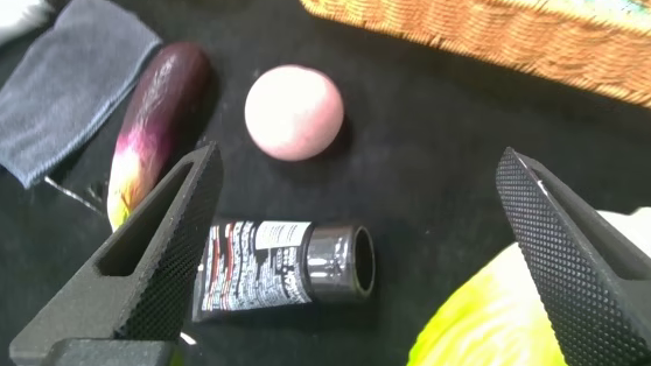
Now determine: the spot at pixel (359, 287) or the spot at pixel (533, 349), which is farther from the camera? the spot at pixel (359, 287)
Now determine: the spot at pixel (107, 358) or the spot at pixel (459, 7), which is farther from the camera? the spot at pixel (459, 7)
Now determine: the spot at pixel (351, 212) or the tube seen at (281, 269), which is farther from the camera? the spot at pixel (351, 212)
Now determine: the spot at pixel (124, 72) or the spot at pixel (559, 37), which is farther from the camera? the spot at pixel (124, 72)
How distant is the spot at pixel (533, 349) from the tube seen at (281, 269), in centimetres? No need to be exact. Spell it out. thirteen centimetres
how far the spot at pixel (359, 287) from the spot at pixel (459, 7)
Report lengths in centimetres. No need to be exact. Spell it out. nineteen centimetres
